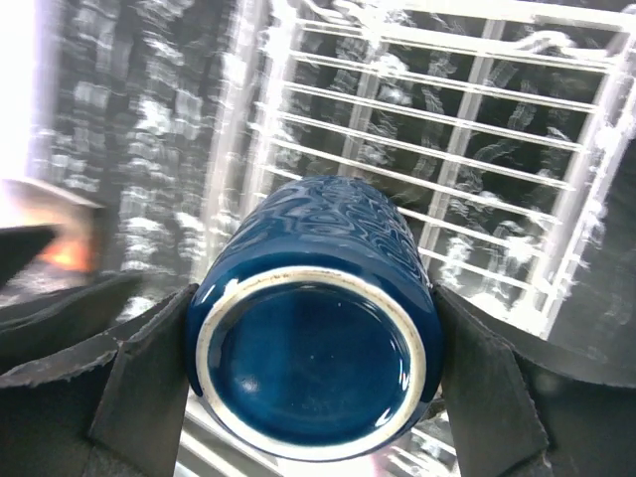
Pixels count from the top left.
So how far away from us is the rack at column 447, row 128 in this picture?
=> approx. 34.9 centimeters
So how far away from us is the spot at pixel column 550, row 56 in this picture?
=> approx. 30.9 centimeters
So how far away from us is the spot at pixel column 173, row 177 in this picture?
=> approx. 49.9 centimeters
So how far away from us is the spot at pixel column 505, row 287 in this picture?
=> approx. 34.2 centimeters
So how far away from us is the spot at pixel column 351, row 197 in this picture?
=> approx. 16.4 centimeters
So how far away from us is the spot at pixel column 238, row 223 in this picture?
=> approx. 46.1 centimeters
